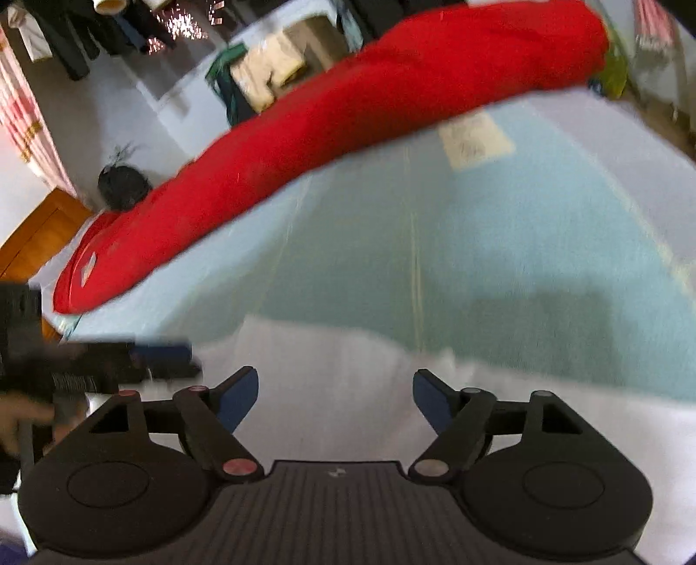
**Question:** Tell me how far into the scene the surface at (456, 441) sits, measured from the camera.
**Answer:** 0.066 m

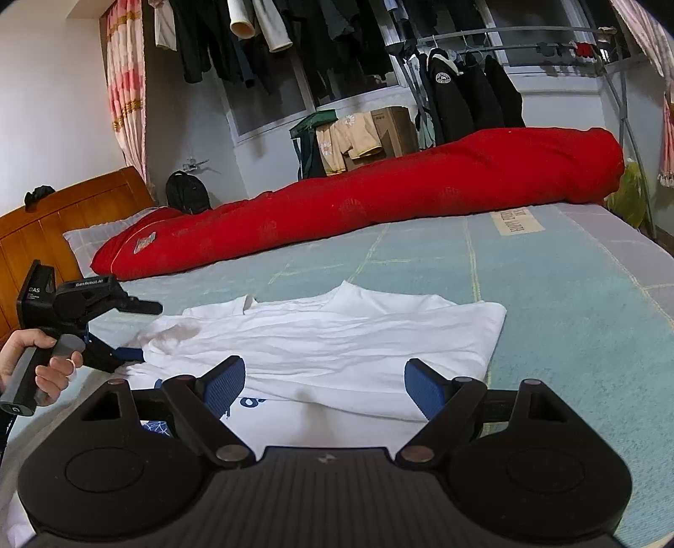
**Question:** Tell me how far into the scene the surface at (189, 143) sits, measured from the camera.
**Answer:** 2.031 m

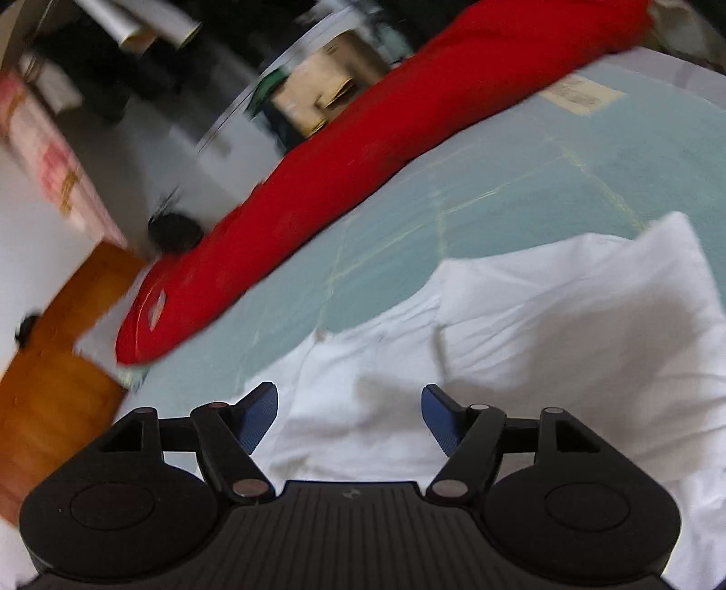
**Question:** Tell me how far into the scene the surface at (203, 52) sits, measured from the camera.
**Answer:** 1.610 m

